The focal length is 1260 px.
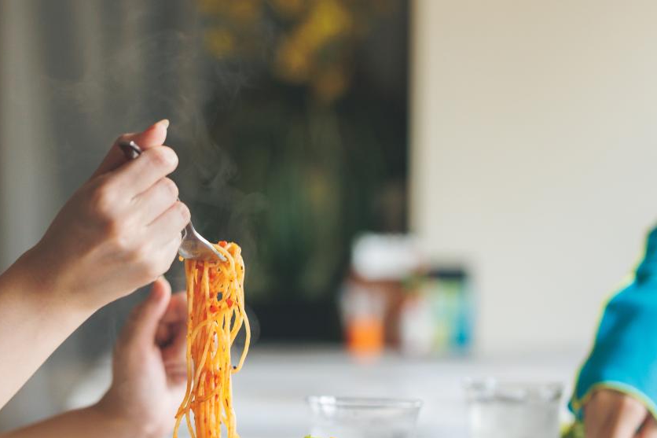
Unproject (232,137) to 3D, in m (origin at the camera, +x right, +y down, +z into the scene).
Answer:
(-0.33, -0.28, 4.27)

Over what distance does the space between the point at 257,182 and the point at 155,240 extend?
126 inches

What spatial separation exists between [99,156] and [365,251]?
1147 mm

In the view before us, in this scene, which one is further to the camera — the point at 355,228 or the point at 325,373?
the point at 355,228

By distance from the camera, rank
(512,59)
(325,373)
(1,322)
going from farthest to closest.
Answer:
1. (512,59)
2. (325,373)
3. (1,322)

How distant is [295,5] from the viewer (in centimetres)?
428

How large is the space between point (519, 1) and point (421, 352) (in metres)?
1.11

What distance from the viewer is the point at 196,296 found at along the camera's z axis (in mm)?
1139

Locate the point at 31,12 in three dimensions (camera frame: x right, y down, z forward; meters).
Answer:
(-1.03, -0.72, 4.35)

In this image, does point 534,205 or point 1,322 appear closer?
point 1,322

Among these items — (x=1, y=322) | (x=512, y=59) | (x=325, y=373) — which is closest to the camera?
(x=1, y=322)

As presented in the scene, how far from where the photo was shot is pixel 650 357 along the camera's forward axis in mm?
1498

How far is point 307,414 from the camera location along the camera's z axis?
6.95ft

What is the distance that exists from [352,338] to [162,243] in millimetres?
2597

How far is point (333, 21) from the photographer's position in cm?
421

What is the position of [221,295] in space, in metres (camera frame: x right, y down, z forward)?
(-0.10, 0.07, 1.15)

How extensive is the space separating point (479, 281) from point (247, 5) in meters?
1.25

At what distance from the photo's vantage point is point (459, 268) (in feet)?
12.2

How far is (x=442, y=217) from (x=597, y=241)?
0.47 metres

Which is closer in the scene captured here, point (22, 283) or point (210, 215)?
point (22, 283)

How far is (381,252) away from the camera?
12.2 ft

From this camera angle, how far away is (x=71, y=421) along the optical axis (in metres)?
1.35

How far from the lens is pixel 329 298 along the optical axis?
4255mm
